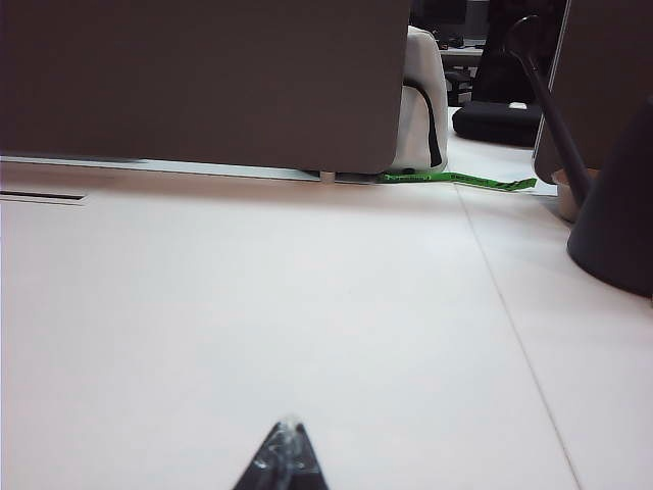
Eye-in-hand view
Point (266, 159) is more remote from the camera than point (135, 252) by 20.7 centimetres.
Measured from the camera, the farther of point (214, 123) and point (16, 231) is point (214, 123).
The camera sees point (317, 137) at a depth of 68.2 centimetres.
